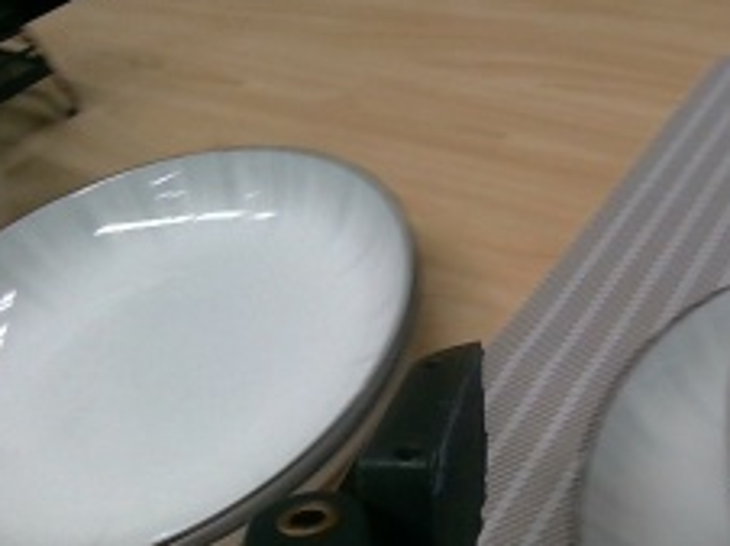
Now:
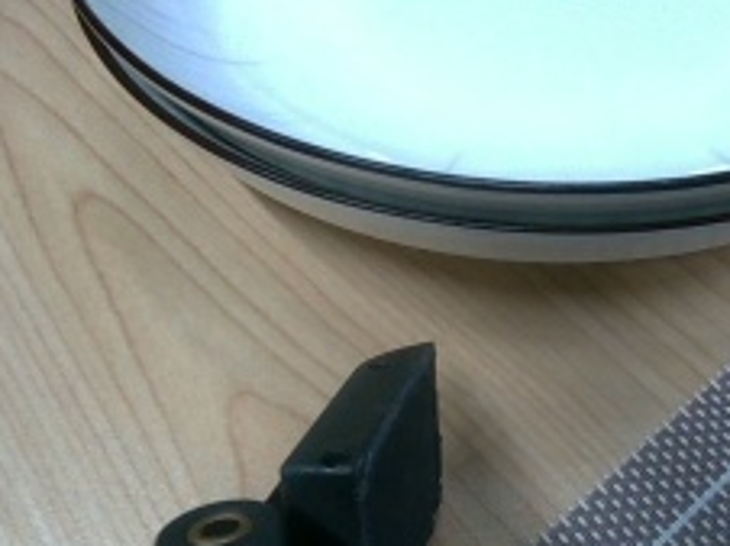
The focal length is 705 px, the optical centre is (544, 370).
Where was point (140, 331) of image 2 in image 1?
out of view
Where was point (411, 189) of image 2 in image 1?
out of view
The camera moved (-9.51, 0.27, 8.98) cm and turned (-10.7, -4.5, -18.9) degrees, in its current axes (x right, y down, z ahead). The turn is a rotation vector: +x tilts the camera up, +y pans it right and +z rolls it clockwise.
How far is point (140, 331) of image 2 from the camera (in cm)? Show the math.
Same point in image 1: out of view, so can't triangulate
Depth: about 12.2 cm
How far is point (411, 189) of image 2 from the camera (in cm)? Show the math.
Same point in image 1: out of view, so can't triangulate
Depth: about 8.8 cm
